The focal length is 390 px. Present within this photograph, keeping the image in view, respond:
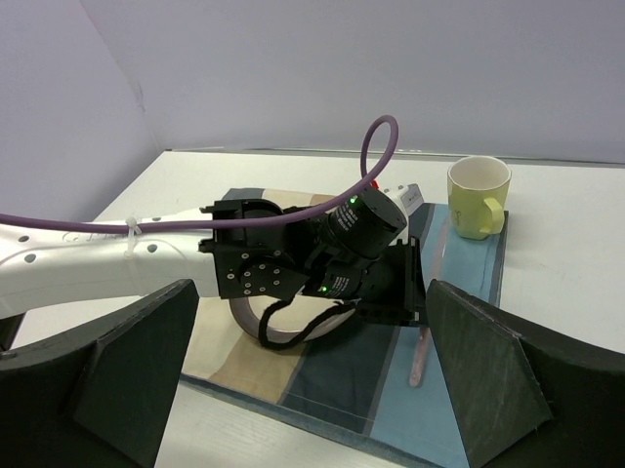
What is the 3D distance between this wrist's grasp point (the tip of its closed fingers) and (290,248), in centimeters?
17.2

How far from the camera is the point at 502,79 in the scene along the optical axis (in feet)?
2.116

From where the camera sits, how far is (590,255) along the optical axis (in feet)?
1.744

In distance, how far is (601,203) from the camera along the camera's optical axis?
23.37 inches

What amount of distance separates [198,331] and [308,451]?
9.78 inches

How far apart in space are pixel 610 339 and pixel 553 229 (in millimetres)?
187

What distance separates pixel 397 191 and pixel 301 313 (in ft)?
0.783

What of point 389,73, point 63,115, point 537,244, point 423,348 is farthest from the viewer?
point 63,115

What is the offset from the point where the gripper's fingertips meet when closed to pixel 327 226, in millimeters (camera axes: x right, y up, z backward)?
(16, 26, -175)

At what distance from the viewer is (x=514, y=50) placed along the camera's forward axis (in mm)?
605

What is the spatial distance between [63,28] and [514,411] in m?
1.058

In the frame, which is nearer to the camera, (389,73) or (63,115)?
(389,73)

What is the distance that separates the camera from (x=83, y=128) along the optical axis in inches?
35.18

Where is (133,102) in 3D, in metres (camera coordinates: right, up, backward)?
(-0.461, 0.341, -1.003)

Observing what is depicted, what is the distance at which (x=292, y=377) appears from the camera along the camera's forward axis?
0.497 metres

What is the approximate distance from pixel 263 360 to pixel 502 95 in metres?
0.592

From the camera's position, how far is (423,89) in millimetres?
711

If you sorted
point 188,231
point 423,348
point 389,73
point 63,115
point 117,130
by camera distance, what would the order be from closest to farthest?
point 188,231
point 423,348
point 389,73
point 63,115
point 117,130

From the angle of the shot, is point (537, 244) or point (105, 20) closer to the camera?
point (537, 244)

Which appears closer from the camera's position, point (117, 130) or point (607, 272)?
point (607, 272)

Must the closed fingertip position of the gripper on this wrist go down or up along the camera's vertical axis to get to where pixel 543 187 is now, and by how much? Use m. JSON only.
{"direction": "up", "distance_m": 0.097}

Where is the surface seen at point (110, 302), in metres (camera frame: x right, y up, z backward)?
(-0.355, -0.126, -0.684)

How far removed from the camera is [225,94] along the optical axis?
0.895m

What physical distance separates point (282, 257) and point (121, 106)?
87.3 cm

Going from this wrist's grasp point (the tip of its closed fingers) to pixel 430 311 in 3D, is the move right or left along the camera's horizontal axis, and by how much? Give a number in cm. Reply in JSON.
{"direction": "right", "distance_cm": 4.5}

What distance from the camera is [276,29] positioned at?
732 mm

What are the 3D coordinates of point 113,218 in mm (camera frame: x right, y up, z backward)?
(-452, 32, -885)
